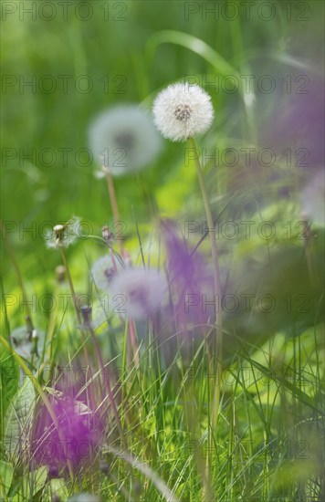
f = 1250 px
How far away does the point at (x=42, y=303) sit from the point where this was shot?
approx. 850 mm

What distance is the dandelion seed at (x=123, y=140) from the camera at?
approx. 779 mm

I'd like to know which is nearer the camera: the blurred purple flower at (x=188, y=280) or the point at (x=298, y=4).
the blurred purple flower at (x=188, y=280)

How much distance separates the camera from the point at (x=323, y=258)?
approx. 653 mm

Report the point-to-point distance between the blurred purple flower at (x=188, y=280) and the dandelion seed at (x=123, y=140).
approx. 158 mm

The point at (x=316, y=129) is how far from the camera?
approx. 684 mm

